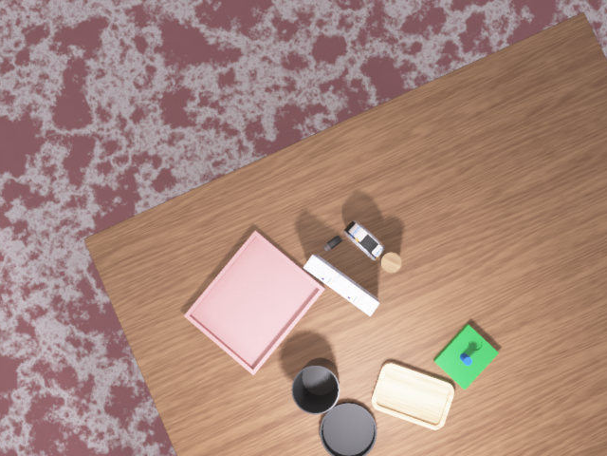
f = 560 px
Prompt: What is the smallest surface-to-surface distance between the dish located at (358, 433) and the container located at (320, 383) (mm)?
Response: 23

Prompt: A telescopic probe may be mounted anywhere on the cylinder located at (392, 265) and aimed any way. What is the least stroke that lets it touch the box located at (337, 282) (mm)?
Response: 54

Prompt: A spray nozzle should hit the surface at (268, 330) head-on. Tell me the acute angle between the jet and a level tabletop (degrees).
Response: 90

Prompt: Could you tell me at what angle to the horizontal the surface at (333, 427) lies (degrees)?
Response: 0

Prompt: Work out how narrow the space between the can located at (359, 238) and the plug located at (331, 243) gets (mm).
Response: 15

